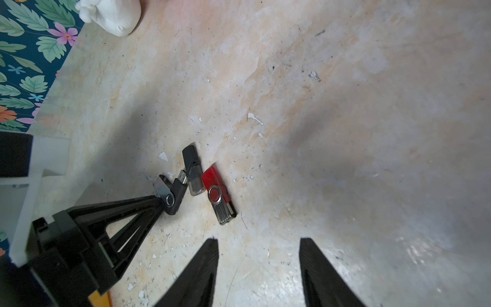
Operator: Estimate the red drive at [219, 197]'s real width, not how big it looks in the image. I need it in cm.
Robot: About 2.1 centimetres.
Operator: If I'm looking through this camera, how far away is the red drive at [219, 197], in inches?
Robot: The depth is 6.8 inches.
